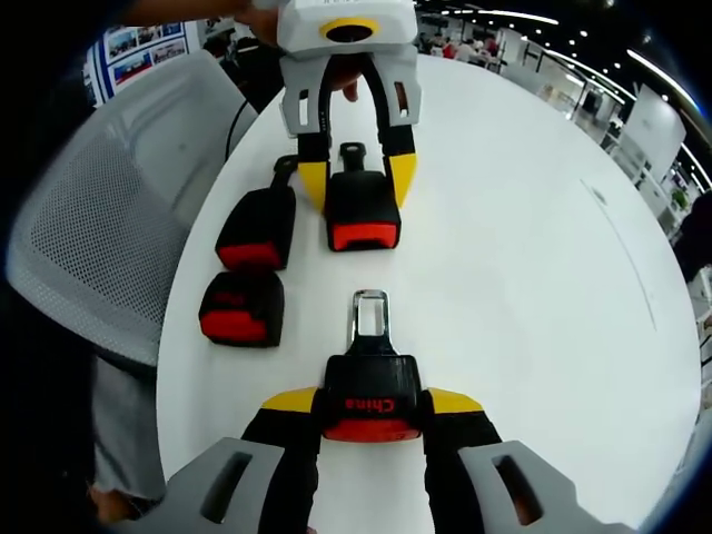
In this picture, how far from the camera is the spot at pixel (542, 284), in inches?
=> 6.7
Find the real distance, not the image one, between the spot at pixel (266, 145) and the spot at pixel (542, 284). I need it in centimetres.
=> 36.8
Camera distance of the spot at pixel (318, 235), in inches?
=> 7.5
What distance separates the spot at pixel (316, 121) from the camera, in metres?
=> 0.142
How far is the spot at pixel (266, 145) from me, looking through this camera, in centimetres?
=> 27.2
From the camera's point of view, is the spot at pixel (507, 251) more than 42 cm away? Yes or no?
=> no
